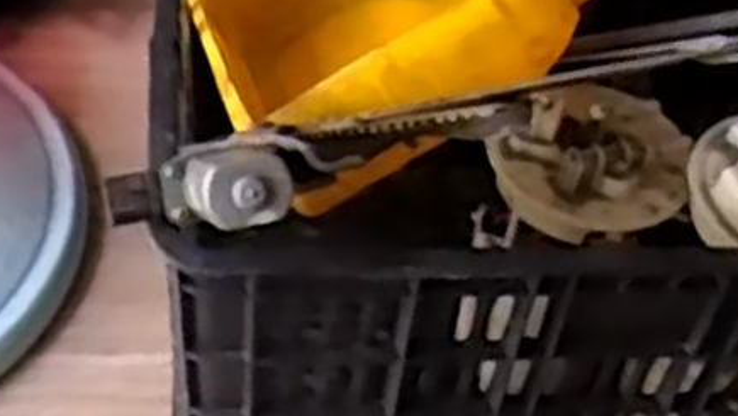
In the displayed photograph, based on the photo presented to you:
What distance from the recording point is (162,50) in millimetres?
726

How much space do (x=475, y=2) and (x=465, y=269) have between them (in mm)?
168

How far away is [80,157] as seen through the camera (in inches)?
40.16

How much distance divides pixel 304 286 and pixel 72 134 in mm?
445

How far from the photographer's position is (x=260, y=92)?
89.6 centimetres

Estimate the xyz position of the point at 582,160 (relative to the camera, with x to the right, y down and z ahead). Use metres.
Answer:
(0.120, -0.027, 0.746)

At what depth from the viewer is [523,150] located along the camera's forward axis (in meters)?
0.770

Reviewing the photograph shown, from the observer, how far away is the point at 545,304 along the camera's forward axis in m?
0.698

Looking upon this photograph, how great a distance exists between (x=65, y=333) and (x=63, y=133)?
0.556ft

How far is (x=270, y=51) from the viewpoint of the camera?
0.894m

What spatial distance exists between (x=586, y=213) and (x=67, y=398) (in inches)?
15.17

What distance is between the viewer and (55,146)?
1.013 metres

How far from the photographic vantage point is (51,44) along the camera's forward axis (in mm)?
1156

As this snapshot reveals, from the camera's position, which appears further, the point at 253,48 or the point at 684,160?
the point at 253,48

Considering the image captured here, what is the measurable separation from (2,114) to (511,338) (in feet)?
1.637

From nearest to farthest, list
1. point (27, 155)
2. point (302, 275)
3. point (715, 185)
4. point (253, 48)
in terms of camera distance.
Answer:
point (302, 275) < point (715, 185) < point (253, 48) < point (27, 155)

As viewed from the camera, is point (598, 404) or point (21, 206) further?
point (21, 206)

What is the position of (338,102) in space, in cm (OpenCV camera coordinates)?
(-1.7, -5.9, 74.7)

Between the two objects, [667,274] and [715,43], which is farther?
[715,43]

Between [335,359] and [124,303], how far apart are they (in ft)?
0.964

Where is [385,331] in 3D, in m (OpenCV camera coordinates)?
(0.009, 0.064, 0.689)

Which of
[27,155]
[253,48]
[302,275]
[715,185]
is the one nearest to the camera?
[302,275]

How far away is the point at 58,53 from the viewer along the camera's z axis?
115.4 cm
